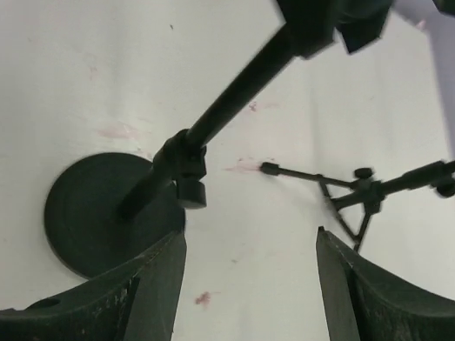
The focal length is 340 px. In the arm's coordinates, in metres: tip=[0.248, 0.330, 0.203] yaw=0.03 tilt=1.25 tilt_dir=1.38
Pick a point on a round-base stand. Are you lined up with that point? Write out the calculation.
Round-base stand: at (90, 239)
Going straight down, the gripper lands at: (139, 272)
Offset right in the picture ~ -0.045 m
Offset up in the picture ~ 0.023 m
Picture right, in the arm's axes = (cos(yaw), sin(yaw)) = (cos(0.03), sin(0.03)) = (1.000, 0.030)
Picture up, in the arm's axes = (-sin(yaw), cos(yaw)) = (-0.030, 1.000)
Move = offset right * picture right + offset up * picture up = -0.045 * (1.000, 0.030) + 0.023 * (-0.030, 1.000) = (-0.046, 0.022) m
New position = tip + move = (0.248, 0.330) + (-0.046, 0.022) = (0.202, 0.352) m
Length of the move = sqrt((-0.046)**2 + 0.022**2) = 0.051 m
Lined up (within 0.02 m)? 0.051 >= 0.02, so no
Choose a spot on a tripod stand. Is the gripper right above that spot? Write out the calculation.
Tripod stand: at (370, 192)
Going straight down, the gripper lands at: (139, 272)
Offset right in the picture ~ 0.208 m
Offset up in the picture ~ 0.086 m
Picture right, in the arm's axes = (cos(yaw), sin(yaw)) = (cos(0.03), sin(0.03)) = (1.000, 0.030)
Picture up, in the arm's axes = (-sin(yaw), cos(yaw)) = (-0.030, 1.000)
Move = offset right * picture right + offset up * picture up = 0.208 * (1.000, 0.030) + 0.086 * (-0.030, 1.000) = (0.205, 0.092) m
New position = tip + move = (0.248, 0.330) + (0.205, 0.092) = (0.453, 0.422) m
Length of the move = sqrt(0.205**2 + 0.092**2) = 0.225 m
Lined up (within 0.02 m)? 0.225 >= 0.02, so no
